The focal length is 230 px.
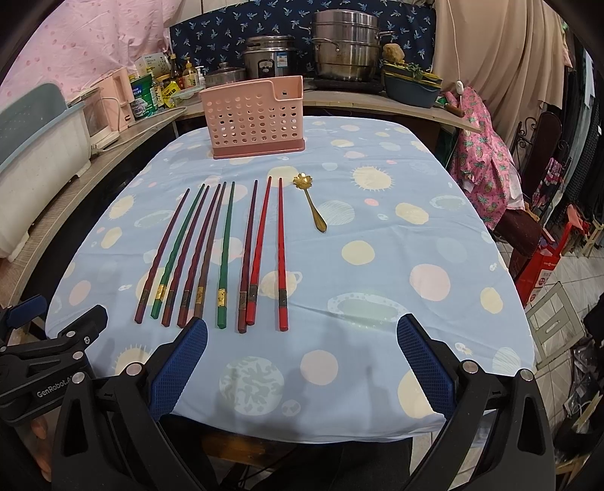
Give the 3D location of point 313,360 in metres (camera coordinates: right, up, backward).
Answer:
(0.008, -0.086, -0.175)

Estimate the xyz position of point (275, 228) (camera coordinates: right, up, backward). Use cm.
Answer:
(-3.4, 3.1, -27.8)

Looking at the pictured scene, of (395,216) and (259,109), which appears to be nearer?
(395,216)

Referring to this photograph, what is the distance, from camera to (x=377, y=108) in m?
0.613

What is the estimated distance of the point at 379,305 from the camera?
205 mm

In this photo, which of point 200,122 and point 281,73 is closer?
point 200,122

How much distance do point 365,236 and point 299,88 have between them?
32.3cm

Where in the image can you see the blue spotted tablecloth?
(396,234)

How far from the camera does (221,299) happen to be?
8.25 inches

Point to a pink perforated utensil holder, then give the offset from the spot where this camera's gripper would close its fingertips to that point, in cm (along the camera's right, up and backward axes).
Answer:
(253, 117), offset (-9.1, 28.0, -23.2)

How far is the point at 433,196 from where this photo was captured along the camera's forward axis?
1.031ft

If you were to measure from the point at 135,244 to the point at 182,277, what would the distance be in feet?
0.396

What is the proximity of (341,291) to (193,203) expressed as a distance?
250 millimetres

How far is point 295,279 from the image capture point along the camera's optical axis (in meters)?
0.229

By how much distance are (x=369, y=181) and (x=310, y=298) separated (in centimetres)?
21.9

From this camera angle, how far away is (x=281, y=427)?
0.139 m

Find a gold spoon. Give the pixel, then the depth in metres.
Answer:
[312, 202], 0.307 metres

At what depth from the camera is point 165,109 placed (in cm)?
78.2

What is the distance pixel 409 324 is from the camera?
0.097m

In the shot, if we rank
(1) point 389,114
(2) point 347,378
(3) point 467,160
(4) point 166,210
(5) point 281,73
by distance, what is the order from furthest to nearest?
(5) point 281,73
(3) point 467,160
(1) point 389,114
(4) point 166,210
(2) point 347,378
